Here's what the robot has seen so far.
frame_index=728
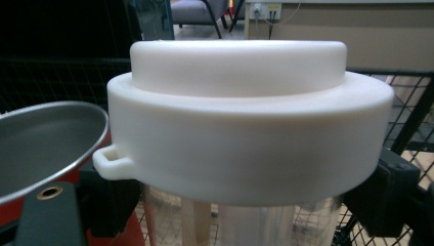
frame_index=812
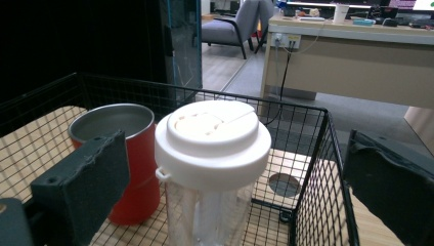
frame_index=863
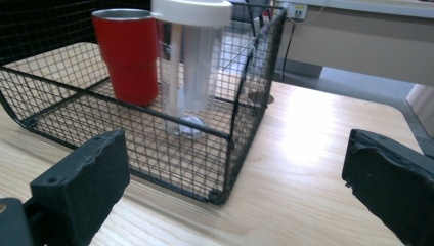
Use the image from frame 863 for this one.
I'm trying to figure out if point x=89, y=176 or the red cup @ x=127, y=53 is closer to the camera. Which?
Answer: point x=89, y=176
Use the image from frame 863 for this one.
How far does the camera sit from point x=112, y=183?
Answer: 7 centimetres
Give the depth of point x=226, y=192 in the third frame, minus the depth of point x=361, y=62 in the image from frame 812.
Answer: -107 centimetres
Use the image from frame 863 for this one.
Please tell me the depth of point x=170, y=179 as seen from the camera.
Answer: 26 centimetres
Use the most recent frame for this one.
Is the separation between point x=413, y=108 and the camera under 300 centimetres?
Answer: yes
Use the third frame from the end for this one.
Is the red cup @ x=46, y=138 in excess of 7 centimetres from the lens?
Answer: yes
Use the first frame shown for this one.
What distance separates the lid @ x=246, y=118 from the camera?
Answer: 5 centimetres
